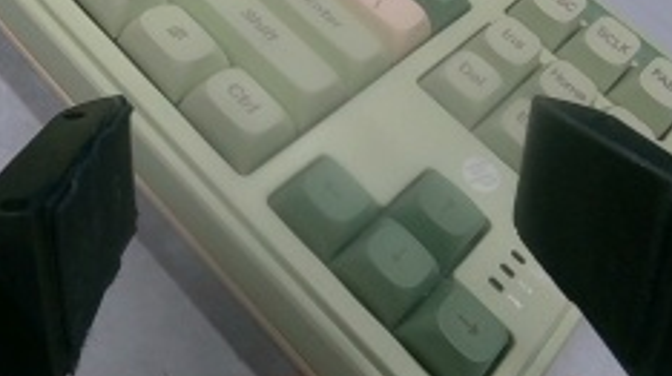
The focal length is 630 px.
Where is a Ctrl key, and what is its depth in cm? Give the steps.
Pixel: (234, 113)
Opposite edges: (204, 80), (272, 154)
Size in pixels = sqrt((272 - 204)^2 + (154 - 80)^2) = 100 px
Real size ≈ 2.3 cm
Distance = focal length * real size / size in pixels = 630 * 2.3 / 100 = 14.5 cm
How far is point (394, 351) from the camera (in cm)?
12.4
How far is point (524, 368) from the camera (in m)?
0.130
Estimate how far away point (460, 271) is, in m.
0.139
